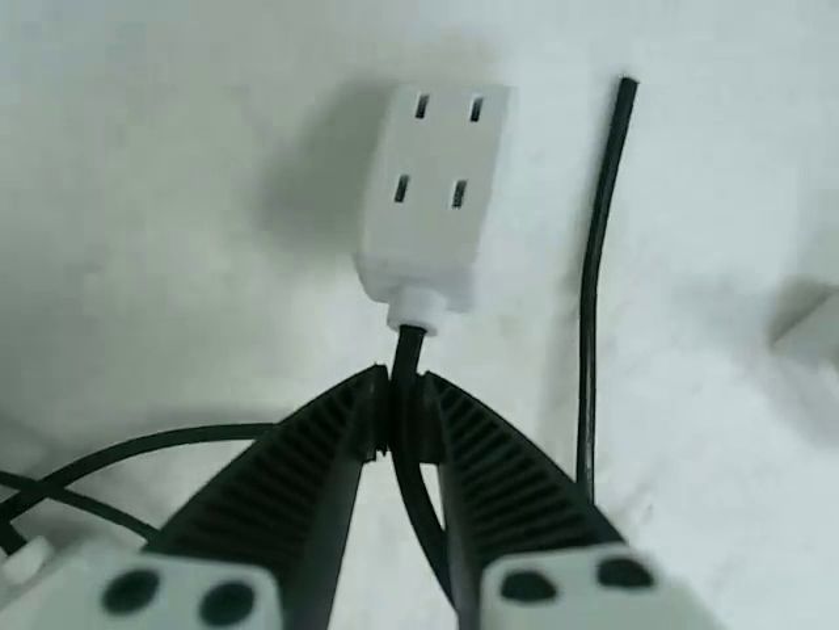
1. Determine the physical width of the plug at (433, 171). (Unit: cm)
I'd say 2.7 cm.
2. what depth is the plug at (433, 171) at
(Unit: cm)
Estimated at 13.0 cm.
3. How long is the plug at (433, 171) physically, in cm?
Roughly 5.4 cm.
